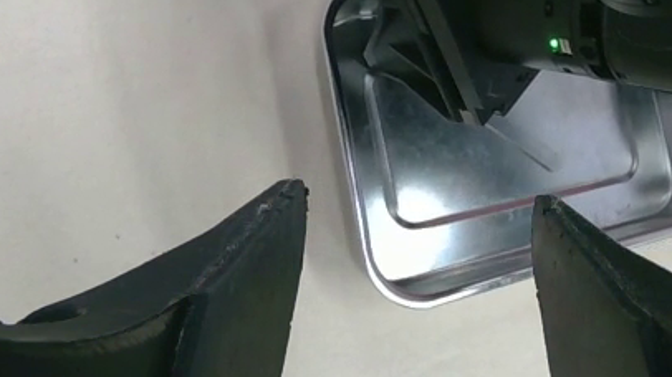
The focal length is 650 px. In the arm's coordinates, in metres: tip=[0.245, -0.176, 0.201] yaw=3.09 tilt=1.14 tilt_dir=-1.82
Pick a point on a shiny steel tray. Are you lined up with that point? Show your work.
Shiny steel tray: pixel (444, 190)
Spot straight below the gripper: (271, 234)
Gap right in the picture ≈ 0.094 m
Gap up in the picture ≈ 0.028 m
Picture right, in the arm's axes = (cos(yaw), sin(yaw)) = (cos(3.09), sin(3.09)) = (-0.999, 0.052)
Picture up, in the arm's axes = (-sin(yaw), cos(yaw)) = (-0.052, -0.999)
Move = gap right × picture right + gap up × picture up = 0.094 × (-0.999, 0.052) + 0.028 × (-0.052, -0.999) = (-0.095, -0.023) m
New position = tip + move = (0.245, -0.176) + (-0.095, -0.023) = (0.150, -0.199) m
Length of the move = √((-0.095)² + (-0.023)²) = 0.098 m
Lined up (within 0.02 m)? 0.098 ≥ 0.02, so no
